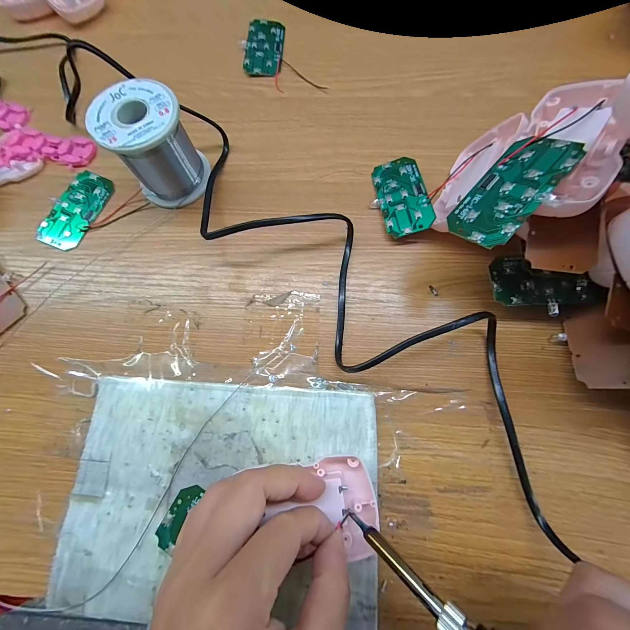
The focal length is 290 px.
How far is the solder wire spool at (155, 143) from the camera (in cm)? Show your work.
Opposite edges: (105, 88), (203, 194)
Actual size ≈ 11.5 cm
Size in the image = √((203 − 105)² + (194 − 88)²) = 144 px
Depth = focal length × actual size / size in the image = 290 × 11.5 / 144 = 23.2 cm
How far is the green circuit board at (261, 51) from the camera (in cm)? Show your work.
Opposite edges: (264, 19), (264, 77)
Actual size ≈ 6.0 cm
Size in the image = 77 − 19 = 58 px
Depth = focal length × actual size / size in the image = 290 × 6.0 / 58 = 30.0 cm
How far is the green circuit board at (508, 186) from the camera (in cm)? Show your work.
Opposite edges: (557, 139), (465, 240)
Actual size ≈ 7.8 cm
Size in the image = √((557 − 465)² + (240 − 139)²) = 137 px
Depth = focal length × actual size / size in the image = 290 × 7.8 / 137 = 16.5 cm
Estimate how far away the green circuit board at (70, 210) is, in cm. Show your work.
Opposite edges: (99, 175), (50, 246)
Actual size ≈ 7.6 cm
Size in the image = √((99 − 50)² + (246 − 175)²) = 86 px
Depth = focal length × actual size / size in the image = 290 × 7.6 / 86 = 25.6 cm
